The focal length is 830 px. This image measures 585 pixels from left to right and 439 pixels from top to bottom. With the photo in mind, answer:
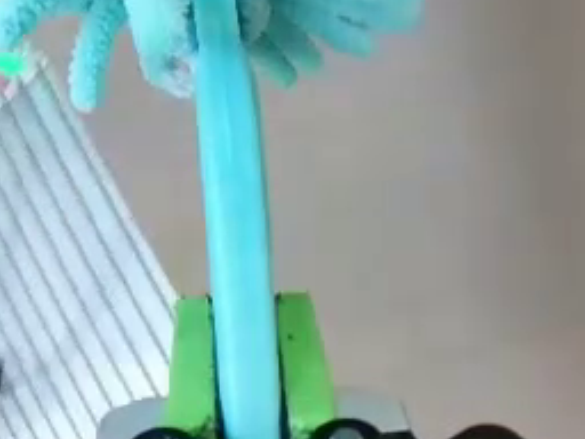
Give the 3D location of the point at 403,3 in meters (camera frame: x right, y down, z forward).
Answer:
(0.020, -0.038, 0.142)

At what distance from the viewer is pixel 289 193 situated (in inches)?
22.16

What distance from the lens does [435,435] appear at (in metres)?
0.54

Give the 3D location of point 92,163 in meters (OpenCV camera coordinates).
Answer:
(-0.198, -0.054, 0.798)

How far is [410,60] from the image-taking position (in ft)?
1.70

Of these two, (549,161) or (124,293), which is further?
(124,293)

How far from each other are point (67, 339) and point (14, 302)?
7.8cm

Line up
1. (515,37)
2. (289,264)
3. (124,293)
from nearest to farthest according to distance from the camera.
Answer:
(515,37), (289,264), (124,293)

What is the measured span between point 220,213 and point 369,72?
1.394ft

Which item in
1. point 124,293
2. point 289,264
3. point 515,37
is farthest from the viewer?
point 124,293

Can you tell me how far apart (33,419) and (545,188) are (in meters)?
0.62

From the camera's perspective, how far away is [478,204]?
51.1cm

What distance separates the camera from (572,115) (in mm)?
481

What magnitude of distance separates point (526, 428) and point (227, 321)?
17.54 inches

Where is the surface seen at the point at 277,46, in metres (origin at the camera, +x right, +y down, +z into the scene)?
(-0.003, -0.032, 0.149)

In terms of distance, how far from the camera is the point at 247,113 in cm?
12.2

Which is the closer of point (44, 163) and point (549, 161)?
point (549, 161)

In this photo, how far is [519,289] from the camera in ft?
1.66

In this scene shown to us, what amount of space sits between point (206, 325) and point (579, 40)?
1.344ft

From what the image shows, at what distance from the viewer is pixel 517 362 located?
1.680ft

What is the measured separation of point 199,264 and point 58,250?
28.8 cm

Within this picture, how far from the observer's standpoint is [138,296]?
2.599ft

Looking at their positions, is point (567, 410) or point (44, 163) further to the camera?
point (44, 163)
